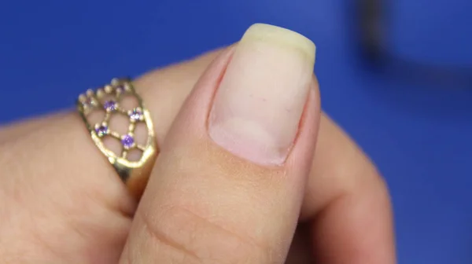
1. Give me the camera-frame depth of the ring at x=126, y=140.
12.5 cm.
